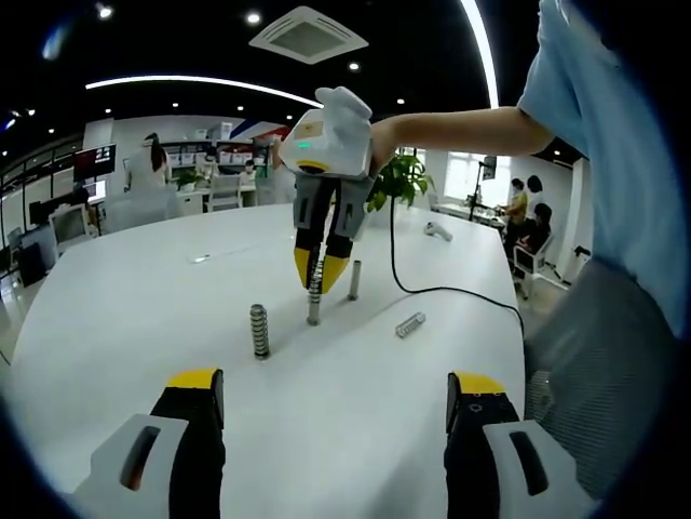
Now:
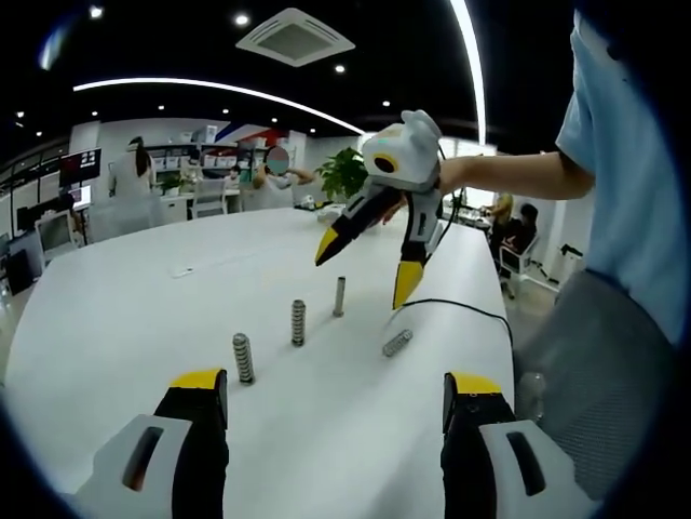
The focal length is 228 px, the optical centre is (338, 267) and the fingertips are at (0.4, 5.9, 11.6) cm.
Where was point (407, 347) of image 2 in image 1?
[419, 330]
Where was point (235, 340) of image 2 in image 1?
[253, 310]
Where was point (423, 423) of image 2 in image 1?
[431, 410]
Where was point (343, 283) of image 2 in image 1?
[359, 267]
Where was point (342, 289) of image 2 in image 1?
[358, 272]
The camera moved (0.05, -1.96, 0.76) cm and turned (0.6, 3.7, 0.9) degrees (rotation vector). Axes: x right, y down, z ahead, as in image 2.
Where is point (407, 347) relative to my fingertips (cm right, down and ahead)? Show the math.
In image 1: (419, 330)
Lens distortion: too large to triangulate
Depth ~ 26.9 cm
Right of the camera ~ 8.8 cm
Down from the camera ~ 10.2 cm
From the fingertips = (right, down, depth) - fingertips = (8.8, 10.2, 26.9) - (0.4, 5.9, 11.6) = (8.4, 4.3, 15.3) cm
Is that point where the fingertips would close? no
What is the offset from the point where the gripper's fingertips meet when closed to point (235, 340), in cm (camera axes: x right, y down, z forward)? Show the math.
In image 1: (253, 310)
Lens distortion: too large to triangulate
Depth ~ 17.1 cm
Right of the camera ~ -8.6 cm
Down from the camera ~ 6.1 cm
From the fingertips = (right, down, depth) - fingertips = (-8.6, 6.1, 17.1) - (0.4, 5.9, 11.6) = (-9.0, 0.2, 5.5) cm
Is that point where the fingertips would close? no
